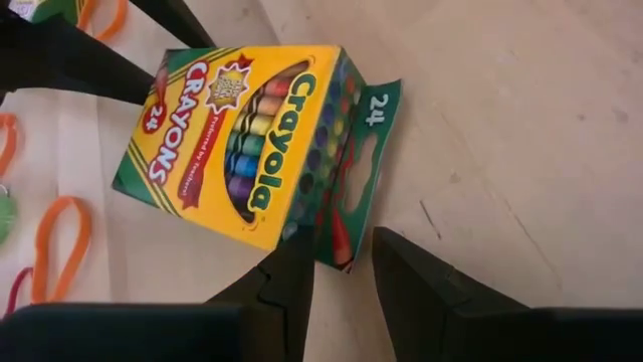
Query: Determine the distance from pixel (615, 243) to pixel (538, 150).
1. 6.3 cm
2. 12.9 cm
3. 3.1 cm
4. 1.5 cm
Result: 3
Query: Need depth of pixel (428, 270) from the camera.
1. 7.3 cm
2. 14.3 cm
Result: 1
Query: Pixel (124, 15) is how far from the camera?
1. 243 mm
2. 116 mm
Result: 1
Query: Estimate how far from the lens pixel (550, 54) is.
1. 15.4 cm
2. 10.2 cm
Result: 2
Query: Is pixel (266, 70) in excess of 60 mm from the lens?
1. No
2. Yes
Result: 2
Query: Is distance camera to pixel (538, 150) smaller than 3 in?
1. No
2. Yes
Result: 1
